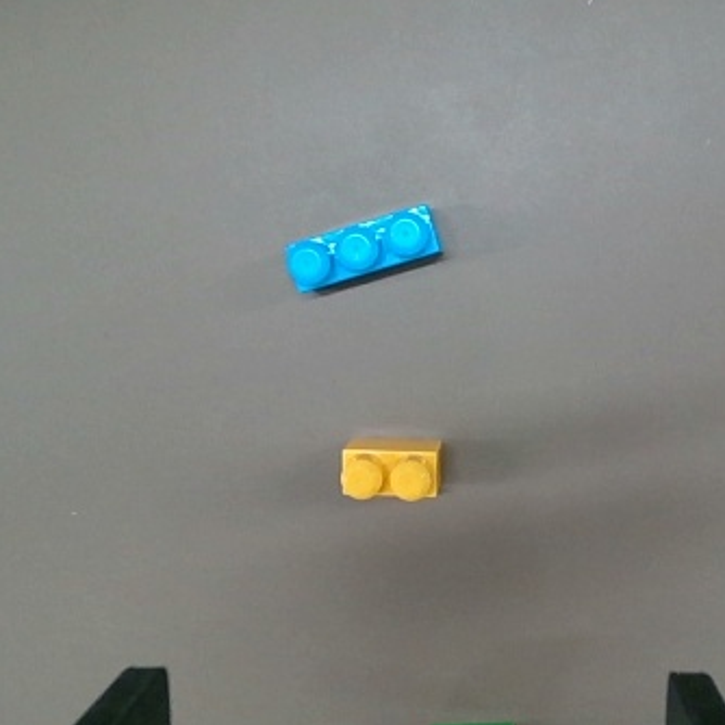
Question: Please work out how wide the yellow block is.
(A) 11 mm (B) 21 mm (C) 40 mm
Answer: C

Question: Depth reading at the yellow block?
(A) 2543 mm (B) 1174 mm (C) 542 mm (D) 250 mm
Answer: C

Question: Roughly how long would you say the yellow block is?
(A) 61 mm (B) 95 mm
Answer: A

